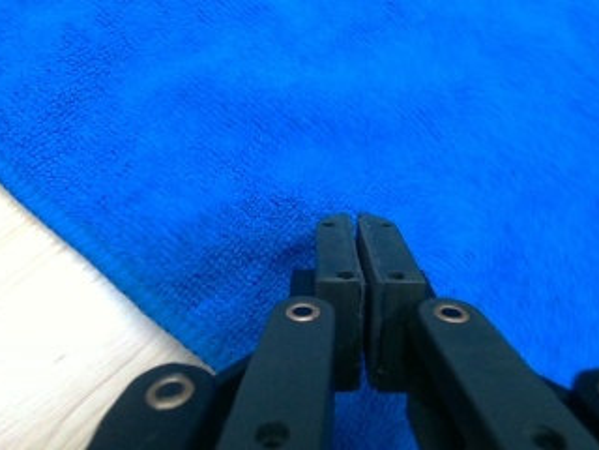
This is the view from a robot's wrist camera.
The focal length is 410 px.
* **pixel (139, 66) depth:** 6.0 inches
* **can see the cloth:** Yes
